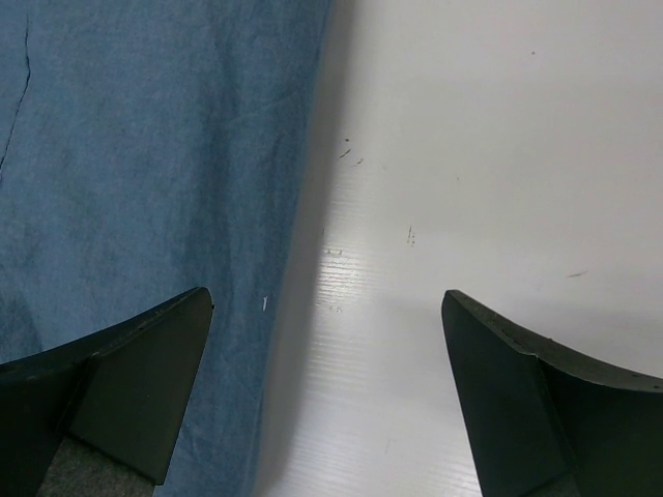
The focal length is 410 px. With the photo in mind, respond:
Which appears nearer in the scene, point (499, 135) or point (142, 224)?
point (142, 224)

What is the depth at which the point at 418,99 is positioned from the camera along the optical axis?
328 mm

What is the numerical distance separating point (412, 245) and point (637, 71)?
0.207 metres

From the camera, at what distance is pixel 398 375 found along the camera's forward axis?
0.310 m

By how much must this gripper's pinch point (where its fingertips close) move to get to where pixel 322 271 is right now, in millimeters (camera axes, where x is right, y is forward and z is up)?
(-9, 182, -2)

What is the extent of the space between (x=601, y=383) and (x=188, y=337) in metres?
0.110

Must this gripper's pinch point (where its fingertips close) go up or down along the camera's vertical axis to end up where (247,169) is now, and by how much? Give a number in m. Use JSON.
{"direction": "up", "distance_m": 0.070}

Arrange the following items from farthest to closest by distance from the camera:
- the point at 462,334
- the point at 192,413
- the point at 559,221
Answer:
the point at 559,221, the point at 192,413, the point at 462,334

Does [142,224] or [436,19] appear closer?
[142,224]

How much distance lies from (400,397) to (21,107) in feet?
1.134

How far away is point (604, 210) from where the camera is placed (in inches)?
11.41

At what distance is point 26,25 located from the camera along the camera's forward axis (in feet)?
0.947

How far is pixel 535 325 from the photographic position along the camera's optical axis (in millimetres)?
292

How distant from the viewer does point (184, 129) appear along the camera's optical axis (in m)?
0.257

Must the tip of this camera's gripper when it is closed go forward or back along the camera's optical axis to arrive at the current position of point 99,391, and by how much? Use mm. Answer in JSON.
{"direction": "back", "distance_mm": 67}

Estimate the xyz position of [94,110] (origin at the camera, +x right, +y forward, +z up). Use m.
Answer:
(-0.164, 0.268, 0.090)

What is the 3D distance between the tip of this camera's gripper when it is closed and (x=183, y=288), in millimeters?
136

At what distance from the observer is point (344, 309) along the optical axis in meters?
0.324

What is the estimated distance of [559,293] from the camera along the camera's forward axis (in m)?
0.291

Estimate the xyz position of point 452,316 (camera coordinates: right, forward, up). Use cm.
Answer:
(3.8, 13.8, -2.4)

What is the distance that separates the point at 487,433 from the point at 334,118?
0.943 feet

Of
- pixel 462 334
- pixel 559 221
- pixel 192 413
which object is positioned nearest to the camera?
pixel 462 334

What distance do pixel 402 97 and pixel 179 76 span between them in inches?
6.68

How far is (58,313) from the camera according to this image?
0.262m

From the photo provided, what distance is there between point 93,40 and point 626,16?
38.3 centimetres

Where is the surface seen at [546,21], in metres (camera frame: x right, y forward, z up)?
(0.160, 0.312, 0.174)

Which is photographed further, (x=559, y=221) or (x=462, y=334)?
(x=559, y=221)
